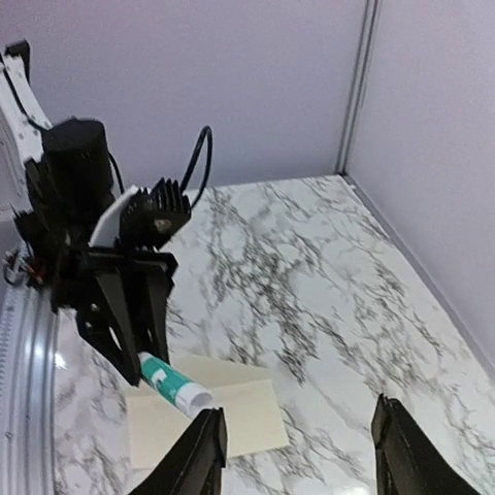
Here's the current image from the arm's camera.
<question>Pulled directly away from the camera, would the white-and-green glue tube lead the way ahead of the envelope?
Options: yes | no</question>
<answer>no</answer>
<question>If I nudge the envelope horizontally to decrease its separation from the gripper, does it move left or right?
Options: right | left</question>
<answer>right</answer>
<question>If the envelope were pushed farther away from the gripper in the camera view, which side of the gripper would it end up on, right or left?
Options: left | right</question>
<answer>left</answer>
